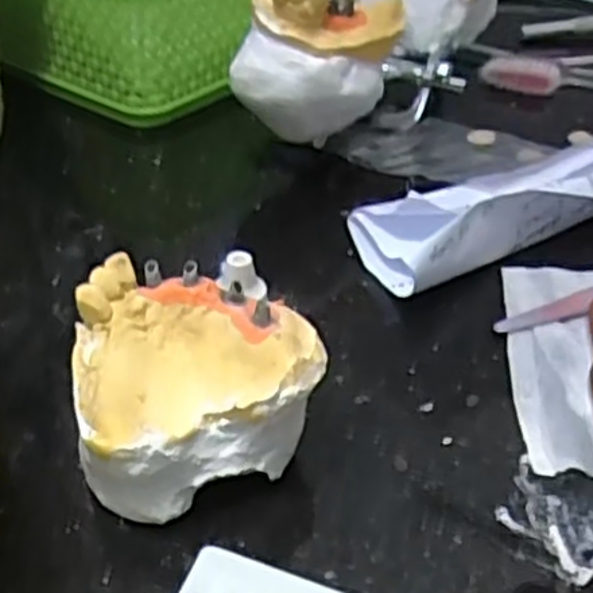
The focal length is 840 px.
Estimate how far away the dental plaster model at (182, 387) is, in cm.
22.0
